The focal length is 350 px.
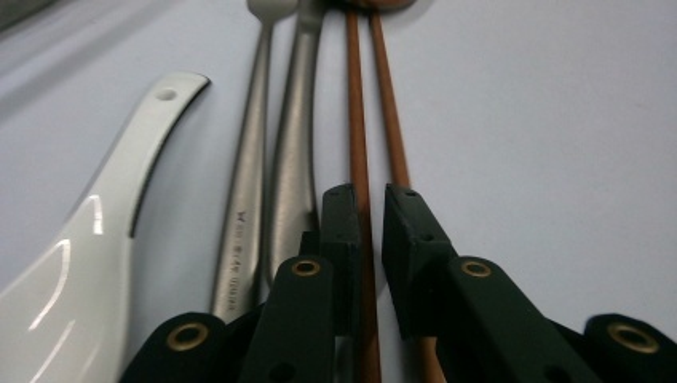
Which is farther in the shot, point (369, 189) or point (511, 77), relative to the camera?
point (511, 77)

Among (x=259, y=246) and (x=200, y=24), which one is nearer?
(x=259, y=246)

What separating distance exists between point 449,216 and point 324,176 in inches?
1.82

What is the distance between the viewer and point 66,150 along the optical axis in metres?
0.12

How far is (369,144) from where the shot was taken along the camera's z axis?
131 millimetres

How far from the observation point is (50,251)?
9.0cm

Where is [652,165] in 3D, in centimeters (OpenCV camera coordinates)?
(13.0, -1.1, 14.3)

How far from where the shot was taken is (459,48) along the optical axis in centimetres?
16.1

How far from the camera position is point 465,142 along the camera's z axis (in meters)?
0.14

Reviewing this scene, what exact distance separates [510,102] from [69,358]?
17.3 cm

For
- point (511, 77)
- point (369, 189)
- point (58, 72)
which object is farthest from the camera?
point (511, 77)

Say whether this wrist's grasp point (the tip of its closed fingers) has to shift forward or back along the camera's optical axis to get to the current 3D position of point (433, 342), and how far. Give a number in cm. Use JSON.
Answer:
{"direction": "back", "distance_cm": 2.7}

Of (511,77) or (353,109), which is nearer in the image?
(353,109)

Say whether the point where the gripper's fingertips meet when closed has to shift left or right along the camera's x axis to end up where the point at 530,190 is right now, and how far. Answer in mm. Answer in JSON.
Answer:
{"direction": "right", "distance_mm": 63}

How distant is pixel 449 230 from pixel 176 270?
89 millimetres

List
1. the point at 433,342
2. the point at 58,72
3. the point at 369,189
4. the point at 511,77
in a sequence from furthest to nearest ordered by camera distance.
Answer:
the point at 511,77, the point at 58,72, the point at 369,189, the point at 433,342

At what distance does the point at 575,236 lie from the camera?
12.5cm

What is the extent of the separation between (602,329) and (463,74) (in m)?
0.12

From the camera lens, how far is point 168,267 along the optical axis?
0.341 feet

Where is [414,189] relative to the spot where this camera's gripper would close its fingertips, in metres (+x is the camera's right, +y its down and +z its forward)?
(0.018, -0.008, 0.011)

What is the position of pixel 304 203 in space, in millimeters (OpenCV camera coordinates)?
(-11, 4, 114)

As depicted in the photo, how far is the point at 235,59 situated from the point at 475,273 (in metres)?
0.12

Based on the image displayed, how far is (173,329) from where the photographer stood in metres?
0.06

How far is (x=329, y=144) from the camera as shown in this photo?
0.425 feet

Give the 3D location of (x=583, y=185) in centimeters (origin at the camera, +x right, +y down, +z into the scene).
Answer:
(9.6, -0.2, 13.5)

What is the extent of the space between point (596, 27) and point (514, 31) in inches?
1.87

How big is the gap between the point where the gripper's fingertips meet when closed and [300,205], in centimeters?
2.2
